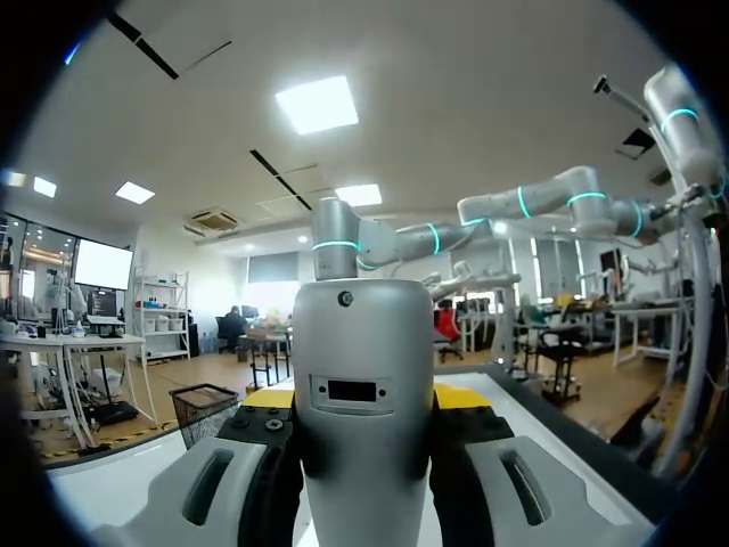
The range from the camera to point (205, 337) is 14 feet.
Between point (532, 319) and point (253, 304), the lens is nearest to point (532, 319).
Looking at point (215, 198) and point (302, 154), what sits nearer the lens is point (302, 154).
Of point (234, 212) and point (513, 255), the one sitting further away is point (513, 255).
A straight line from point (253, 304) to point (532, 319) would be 18 feet long.
Going straight from point (215, 198) to point (234, 212) covers 2 feet.
